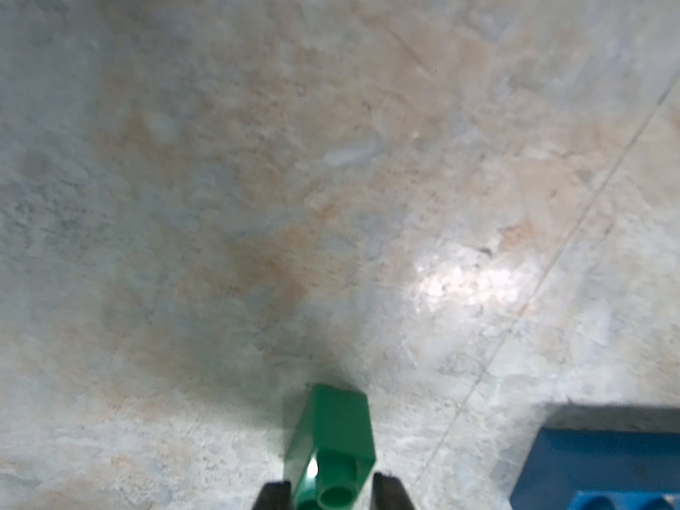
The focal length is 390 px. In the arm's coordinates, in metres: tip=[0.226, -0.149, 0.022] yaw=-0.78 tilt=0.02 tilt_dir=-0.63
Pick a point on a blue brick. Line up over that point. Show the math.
Blue brick: at (636, 503)
Going straight down, the gripper lands at: (330, 495)
Gap right in the picture ≈ 0.078 m
Gap up in the picture ≈ -0.006 m
Picture right, in the arm's axes = (cos(yaw), sin(yaw)) = (cos(-0.78), sin(-0.78)) = (0.711, -0.703)
Picture up, in the arm's axes = (-sin(yaw), cos(yaw)) = (0.703, 0.711)
Move = gap right · picture right + gap up · picture up = 0.078 · (0.711, -0.703) + (-0.006) · (0.703, 0.711) = (0.051, -0.059) m
Target = tip + move = (0.226, -0.149) + (0.051, -0.059) = (0.277, -0.208) m
Distance to move = √(0.051² + (-0.059)²) = 0.078 m
Lined up before moving (within 0.02 m)? 0.078 ≥ 0.02, so no
